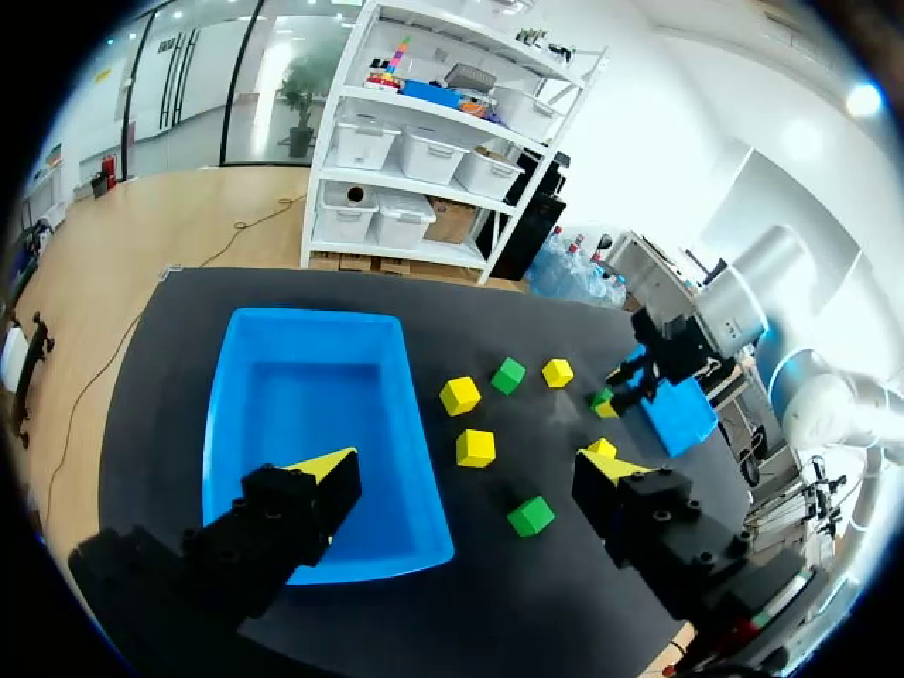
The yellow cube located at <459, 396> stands 2.8 cm high.
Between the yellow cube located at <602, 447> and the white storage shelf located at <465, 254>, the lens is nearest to the yellow cube.
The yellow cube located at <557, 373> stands 3.0 cm high.
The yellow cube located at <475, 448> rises 2.8 cm from the table.
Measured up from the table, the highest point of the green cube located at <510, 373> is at 2.8 cm.
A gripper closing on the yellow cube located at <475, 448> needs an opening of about 3.7 cm.
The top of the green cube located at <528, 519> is 2.9 cm above the table.
